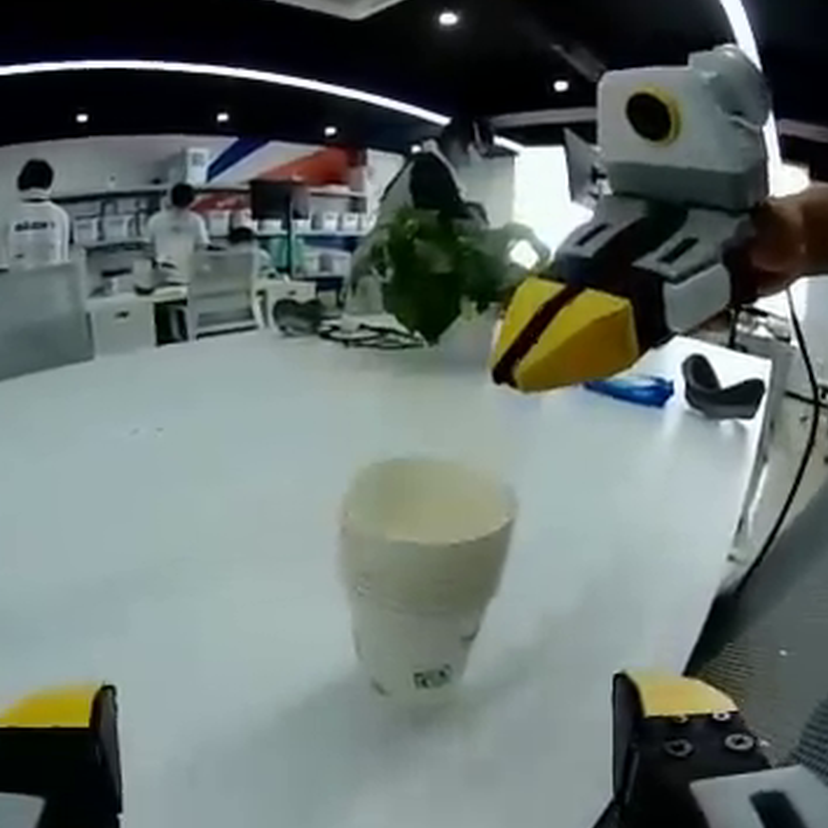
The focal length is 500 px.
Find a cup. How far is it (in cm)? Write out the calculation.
Location: (426, 525)
Edge pixels: (340, 564), (492, 594)
Span in the image = sqrt((492 - 340)**2 + (594 - 564)**2) = 155 px
Real span ~ 6.2 cm
Distance from the camera = focal length * real span / span in the image = 500 * 6.2 / 155 = 20.0 cm
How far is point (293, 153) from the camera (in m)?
5.56
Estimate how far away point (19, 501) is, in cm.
41.7
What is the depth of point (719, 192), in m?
0.14
